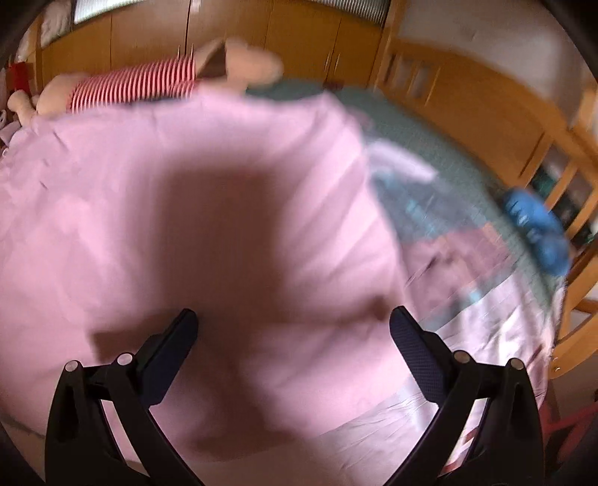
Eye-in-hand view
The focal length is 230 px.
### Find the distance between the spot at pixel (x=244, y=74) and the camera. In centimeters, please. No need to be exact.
64 cm from the camera.

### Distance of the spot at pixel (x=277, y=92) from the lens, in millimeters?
Somewhere near 816 mm.

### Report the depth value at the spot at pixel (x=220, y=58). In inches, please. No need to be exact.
It's about 23 in away.

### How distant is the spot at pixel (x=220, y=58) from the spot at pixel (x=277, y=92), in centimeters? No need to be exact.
It comes to 30 cm.

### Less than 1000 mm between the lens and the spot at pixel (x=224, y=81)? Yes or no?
Yes.

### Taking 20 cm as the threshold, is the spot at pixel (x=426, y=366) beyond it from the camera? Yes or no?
No.

